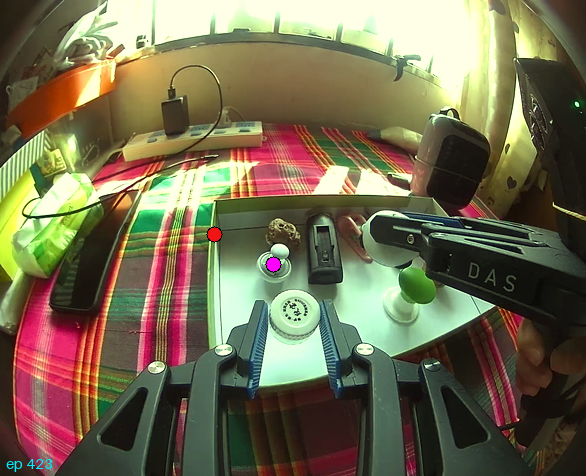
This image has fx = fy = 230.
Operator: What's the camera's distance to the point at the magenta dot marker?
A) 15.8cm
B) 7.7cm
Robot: A
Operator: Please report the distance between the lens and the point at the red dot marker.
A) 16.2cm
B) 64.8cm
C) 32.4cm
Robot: A
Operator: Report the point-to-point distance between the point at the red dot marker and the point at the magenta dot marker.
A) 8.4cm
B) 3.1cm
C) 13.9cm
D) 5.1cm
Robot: D
